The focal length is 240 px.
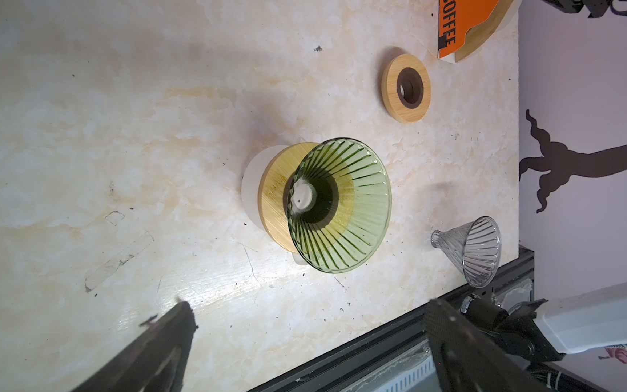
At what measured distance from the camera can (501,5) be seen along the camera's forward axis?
0.373 m

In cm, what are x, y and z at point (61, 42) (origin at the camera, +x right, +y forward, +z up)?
(-22.7, 20.5, 12.9)

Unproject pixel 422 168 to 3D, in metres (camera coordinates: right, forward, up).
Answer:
(0.199, 0.449, 0.049)

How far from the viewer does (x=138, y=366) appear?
68 millimetres

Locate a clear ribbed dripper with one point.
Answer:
[480, 248]

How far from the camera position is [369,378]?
0.420 m

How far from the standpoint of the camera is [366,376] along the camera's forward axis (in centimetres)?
41.7

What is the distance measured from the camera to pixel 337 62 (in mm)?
345

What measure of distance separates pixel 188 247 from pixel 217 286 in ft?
0.185

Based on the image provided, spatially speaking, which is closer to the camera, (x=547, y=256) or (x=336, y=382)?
(x=336, y=382)

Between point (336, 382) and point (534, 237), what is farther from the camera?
point (534, 237)

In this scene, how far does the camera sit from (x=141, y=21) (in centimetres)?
23.1

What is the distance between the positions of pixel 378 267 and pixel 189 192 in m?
0.310

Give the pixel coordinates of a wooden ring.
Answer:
(389, 84)

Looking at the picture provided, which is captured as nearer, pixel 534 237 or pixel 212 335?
pixel 212 335

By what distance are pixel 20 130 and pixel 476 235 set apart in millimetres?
588

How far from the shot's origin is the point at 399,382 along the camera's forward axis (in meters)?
0.454

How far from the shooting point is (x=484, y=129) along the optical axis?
53.8 cm

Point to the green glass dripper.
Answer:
(341, 205)

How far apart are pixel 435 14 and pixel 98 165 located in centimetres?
55.8
